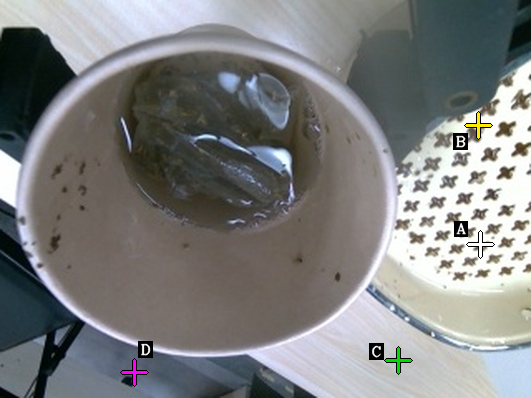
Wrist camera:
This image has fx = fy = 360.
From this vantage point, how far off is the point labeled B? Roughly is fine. 140 mm
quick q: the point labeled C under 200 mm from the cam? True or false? false
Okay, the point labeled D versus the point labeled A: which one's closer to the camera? the point labeled A
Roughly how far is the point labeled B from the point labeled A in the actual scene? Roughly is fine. 67 mm
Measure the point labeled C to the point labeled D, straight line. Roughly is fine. 1669 mm
